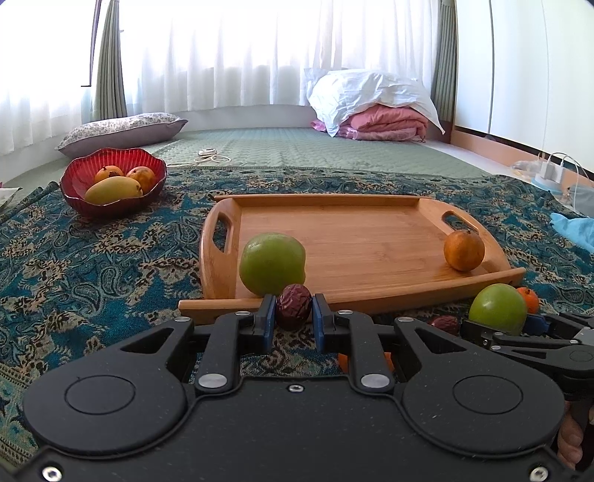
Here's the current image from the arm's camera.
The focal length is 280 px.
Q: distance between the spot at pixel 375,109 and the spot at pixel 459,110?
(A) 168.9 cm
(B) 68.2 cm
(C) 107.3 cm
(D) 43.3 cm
B
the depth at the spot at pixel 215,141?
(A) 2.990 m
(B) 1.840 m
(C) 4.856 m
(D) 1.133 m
D
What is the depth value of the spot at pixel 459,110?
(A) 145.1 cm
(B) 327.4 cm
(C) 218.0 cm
A
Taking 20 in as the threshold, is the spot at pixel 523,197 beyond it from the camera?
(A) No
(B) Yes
B
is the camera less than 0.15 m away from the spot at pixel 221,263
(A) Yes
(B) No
B
